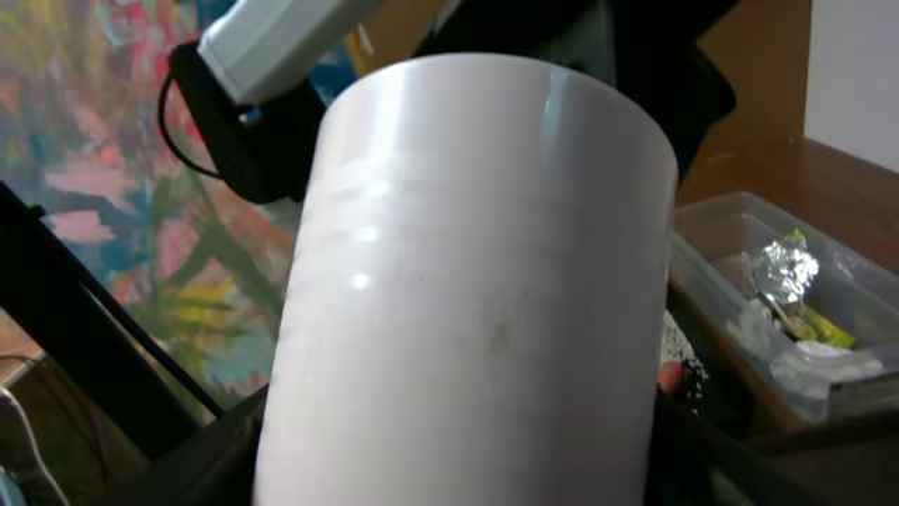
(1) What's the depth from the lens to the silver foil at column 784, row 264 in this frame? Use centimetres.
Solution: around 53.6 centimetres
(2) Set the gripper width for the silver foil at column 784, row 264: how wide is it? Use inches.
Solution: around 2.9 inches
